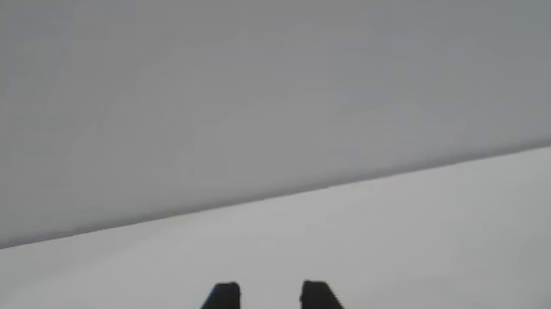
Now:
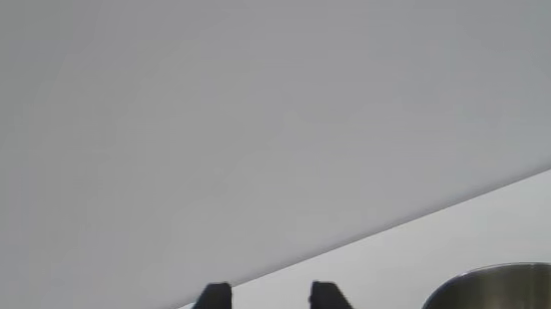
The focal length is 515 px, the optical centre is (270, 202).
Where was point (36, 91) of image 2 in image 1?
out of view
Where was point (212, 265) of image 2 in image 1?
[319, 129]
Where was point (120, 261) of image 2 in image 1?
[200, 103]
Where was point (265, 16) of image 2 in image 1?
out of view
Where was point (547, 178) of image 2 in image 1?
out of view
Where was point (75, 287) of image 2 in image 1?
[138, 130]
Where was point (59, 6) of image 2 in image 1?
out of view
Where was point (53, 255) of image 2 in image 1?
[112, 79]
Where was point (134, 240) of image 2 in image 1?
[222, 76]
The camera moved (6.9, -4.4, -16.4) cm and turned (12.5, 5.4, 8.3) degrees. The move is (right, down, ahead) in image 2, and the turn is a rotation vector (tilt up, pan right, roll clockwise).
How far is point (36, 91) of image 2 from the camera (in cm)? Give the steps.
Match in image 1: out of view, so can't triangulate
Depth by eye ≈ 46.9 cm
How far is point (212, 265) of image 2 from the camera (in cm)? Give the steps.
Match in image 1: (319, 129)
Lens distortion: small
With the camera's turn undone = (319, 129) rotated by (-12.5, -5.4, -8.3) degrees = (267, 239)
Shift in x = 267 - 212 = 55 px
Pixels from centre = 267 - 270 = -3 px
Depth = (focal length * move right - pixels from centre * move ahead) / shift = (515 * 6.9 - (-3) * (-16.4)) / 55 = (3553.5 - 49.2) / 55 = 3504.3 / 55 = 63.7 cm
